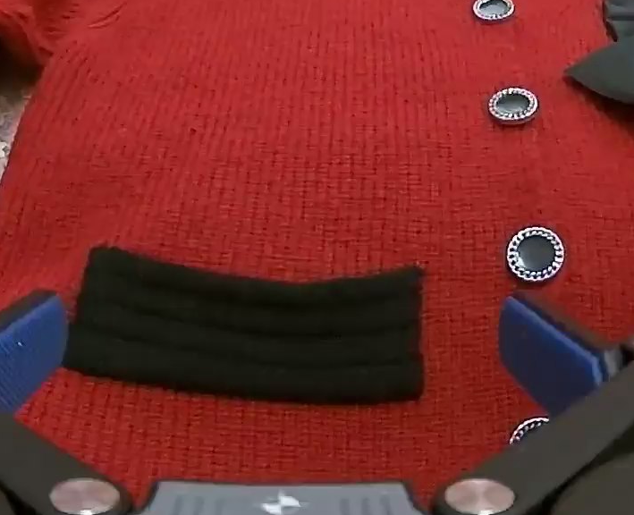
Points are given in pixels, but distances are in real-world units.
A straight line from pixel 176,112 to pixel 199,270 would be 7.8 cm long.
Measured from the camera, the closer of pixel 69,420 and pixel 267,182 is pixel 69,420.
Pixel 164,342 lies at a distance from pixel 69,420 of about 4.3 cm.
Pixel 199,270 is at a depth of 23.3 cm.
Measured point to point, pixel 267,182 and pixel 365,132 are 4.6 cm apart.
Comparing pixel 176,112 and pixel 164,342, the more distant object is pixel 176,112.
Pixel 441,252 lies at roughly 24.1 cm from the camera.
Pixel 365,132 is at a depth of 26.6 cm.
